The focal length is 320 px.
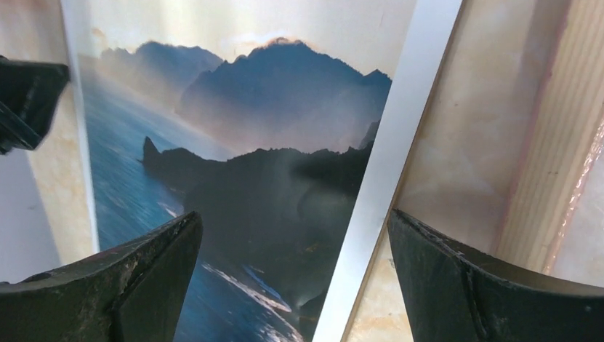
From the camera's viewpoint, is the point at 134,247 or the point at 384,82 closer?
the point at 134,247

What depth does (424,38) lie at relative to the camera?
0.124 meters

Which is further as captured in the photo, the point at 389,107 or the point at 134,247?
the point at 389,107

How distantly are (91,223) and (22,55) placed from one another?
19.5 centimetres

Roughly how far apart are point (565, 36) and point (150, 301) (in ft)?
0.518

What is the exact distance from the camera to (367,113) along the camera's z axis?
0.145 meters

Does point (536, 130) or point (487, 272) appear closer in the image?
point (487, 272)

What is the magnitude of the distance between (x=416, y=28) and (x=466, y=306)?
102 millimetres

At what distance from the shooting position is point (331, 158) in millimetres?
162

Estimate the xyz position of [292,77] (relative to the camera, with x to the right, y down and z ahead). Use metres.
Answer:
(-0.005, -0.048, 0.162)

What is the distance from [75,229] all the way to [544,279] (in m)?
0.470

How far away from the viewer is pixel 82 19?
254mm

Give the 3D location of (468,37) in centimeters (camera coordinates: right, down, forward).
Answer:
(6.2, -5.0, 11.6)

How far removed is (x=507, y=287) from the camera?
6.4 centimetres

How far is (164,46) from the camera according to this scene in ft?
0.682

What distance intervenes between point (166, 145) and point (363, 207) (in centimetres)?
16.0

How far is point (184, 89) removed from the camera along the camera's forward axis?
209 mm

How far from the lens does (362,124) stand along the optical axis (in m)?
0.148

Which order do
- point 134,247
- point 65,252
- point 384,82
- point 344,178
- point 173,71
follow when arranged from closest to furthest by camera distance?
point 134,247 < point 384,82 < point 344,178 < point 173,71 < point 65,252

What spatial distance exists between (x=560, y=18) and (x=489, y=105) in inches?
1.29

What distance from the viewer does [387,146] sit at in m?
0.144

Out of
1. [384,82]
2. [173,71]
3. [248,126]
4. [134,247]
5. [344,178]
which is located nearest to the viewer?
[134,247]

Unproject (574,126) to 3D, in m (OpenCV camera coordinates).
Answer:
(0.094, -0.015, 0.106)
